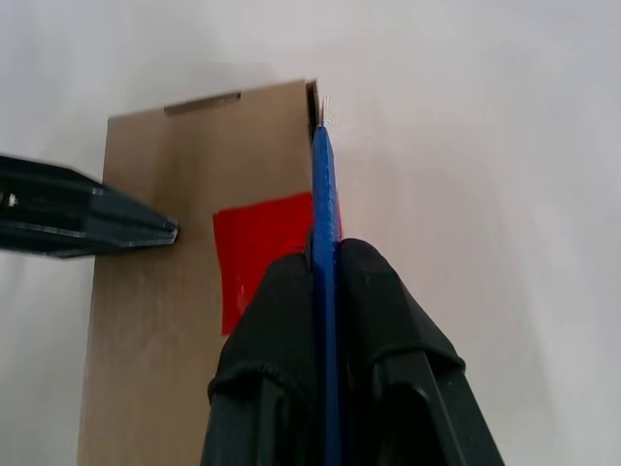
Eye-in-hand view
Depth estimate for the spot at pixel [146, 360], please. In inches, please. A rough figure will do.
5 inches
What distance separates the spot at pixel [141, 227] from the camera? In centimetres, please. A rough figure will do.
13 centimetres
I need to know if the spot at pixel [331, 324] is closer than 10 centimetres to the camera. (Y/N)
Y
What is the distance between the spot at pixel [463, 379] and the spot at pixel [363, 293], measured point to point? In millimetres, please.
21 millimetres
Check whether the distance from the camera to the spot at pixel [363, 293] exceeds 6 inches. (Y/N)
N
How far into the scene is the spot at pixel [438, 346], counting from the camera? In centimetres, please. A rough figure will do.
6 centimetres
